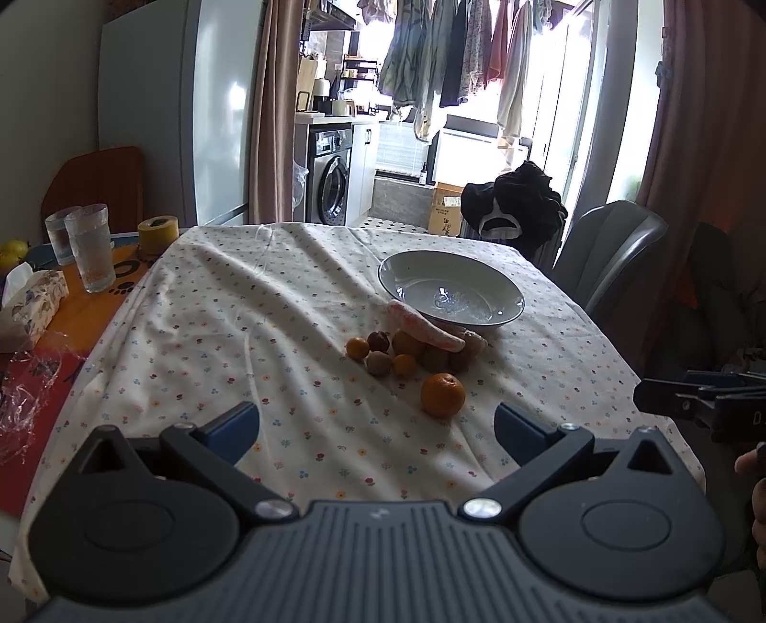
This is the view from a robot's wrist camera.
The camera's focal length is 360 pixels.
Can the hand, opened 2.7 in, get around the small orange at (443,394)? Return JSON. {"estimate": true}
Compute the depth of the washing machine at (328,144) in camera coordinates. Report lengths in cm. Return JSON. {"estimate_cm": 176.6}
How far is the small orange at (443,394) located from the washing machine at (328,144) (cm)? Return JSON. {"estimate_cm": 181.2}
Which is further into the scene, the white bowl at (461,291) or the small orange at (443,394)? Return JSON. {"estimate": "white bowl"}
